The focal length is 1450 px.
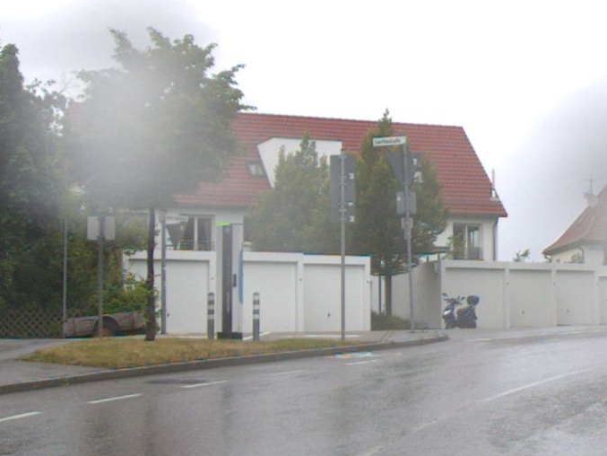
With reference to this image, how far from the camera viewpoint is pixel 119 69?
22177 millimetres

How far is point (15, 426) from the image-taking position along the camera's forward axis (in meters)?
12.8

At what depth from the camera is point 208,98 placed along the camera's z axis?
21913 mm

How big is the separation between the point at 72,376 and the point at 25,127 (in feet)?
78.2

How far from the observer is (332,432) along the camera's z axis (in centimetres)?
1190

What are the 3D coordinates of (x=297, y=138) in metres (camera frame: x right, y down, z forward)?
(-0.26, -3.96, 68.04)

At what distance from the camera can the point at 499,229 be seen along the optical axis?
233ft

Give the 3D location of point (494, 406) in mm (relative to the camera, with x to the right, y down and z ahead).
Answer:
(1798, 1602, 13561)

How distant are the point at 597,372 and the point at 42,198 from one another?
25.1 meters

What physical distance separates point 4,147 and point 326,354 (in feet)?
65.3

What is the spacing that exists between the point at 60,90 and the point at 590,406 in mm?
50445

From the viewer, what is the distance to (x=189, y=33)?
22719mm

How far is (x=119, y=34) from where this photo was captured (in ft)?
74.5

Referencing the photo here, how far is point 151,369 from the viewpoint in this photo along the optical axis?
18.9 m

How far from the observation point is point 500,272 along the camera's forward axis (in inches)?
2260

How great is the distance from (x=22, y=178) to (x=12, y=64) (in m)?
3.20

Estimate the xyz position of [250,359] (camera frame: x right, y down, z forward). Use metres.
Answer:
(-0.75, 1.79, 20.99)
